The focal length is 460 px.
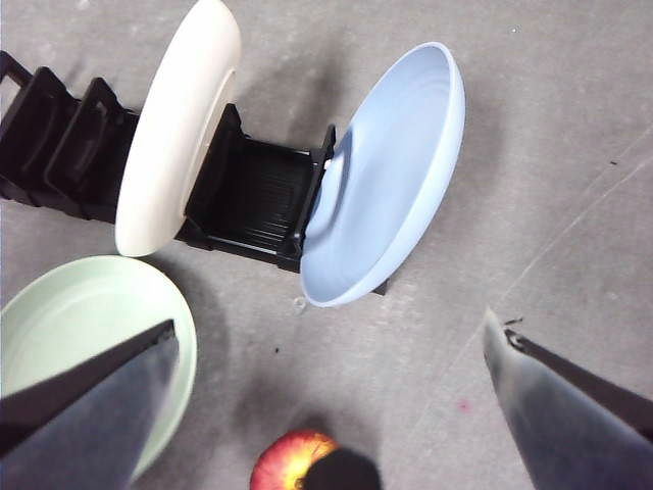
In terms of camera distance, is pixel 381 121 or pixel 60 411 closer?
pixel 60 411

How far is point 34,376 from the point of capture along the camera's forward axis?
15.18 inches

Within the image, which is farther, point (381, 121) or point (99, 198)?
point (99, 198)

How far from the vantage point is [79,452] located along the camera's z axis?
0.282 ft

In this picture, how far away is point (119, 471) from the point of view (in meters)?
0.101

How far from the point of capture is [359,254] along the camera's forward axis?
1.135ft

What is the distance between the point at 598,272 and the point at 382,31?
321 millimetres

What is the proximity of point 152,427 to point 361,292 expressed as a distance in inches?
6.66

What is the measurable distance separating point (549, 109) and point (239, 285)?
0.337 metres

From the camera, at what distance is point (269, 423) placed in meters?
0.372

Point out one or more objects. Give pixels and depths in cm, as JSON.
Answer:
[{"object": "cream-white plate", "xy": [180, 121], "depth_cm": 26.9}, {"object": "apple", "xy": [292, 460], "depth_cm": 30.8}]

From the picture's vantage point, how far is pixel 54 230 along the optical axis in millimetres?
444

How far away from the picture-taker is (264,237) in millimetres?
413

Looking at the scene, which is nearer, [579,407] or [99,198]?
[579,407]

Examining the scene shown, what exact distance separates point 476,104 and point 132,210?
1.102ft

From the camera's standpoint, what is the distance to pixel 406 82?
13.73 inches

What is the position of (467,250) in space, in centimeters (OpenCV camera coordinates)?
(11.8, 0.6, 40.7)

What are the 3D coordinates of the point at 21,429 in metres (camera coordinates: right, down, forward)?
(-0.049, 0.029, 0.072)
